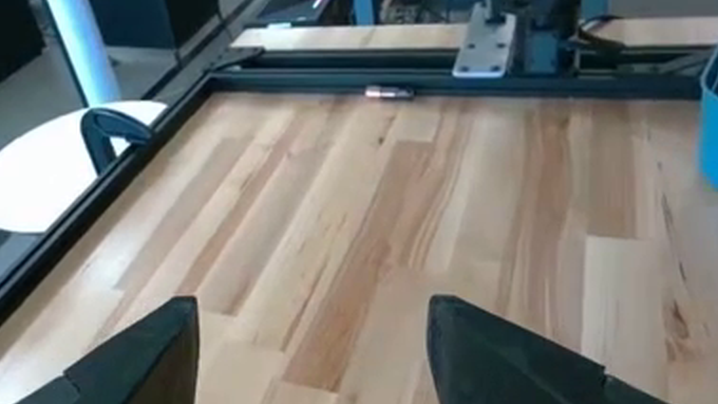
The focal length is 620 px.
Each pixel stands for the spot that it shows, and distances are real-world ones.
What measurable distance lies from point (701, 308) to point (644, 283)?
0.110 feet

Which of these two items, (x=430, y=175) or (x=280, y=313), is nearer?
(x=280, y=313)

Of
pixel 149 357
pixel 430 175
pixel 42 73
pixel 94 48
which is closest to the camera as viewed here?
pixel 149 357

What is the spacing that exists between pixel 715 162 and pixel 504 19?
313 mm

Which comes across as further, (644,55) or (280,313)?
(644,55)

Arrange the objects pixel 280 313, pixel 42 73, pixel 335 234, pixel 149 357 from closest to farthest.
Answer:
1. pixel 149 357
2. pixel 280 313
3. pixel 335 234
4. pixel 42 73

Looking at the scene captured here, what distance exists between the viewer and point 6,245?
2059mm

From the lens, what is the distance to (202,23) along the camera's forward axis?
341.3 cm

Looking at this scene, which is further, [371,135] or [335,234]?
[371,135]

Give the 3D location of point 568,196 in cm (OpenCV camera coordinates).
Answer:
(15.9, -0.4, 50.6)

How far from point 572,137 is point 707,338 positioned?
0.229 meters

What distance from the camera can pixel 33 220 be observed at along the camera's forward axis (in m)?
0.913

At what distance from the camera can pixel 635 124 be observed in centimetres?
57.7

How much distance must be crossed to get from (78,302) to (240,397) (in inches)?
6.79

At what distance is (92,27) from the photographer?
2358mm

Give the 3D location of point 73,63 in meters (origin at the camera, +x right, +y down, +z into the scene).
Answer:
(-1.171, -0.571, 2.391)

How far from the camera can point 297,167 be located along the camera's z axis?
580mm

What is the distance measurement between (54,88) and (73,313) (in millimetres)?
3117

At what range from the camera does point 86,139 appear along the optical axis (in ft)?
2.127

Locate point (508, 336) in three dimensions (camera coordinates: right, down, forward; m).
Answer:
(0.021, 0.019, 0.091)

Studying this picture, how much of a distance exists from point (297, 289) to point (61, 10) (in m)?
2.273

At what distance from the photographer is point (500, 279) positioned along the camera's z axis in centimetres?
44.0

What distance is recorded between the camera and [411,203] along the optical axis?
51.9 centimetres
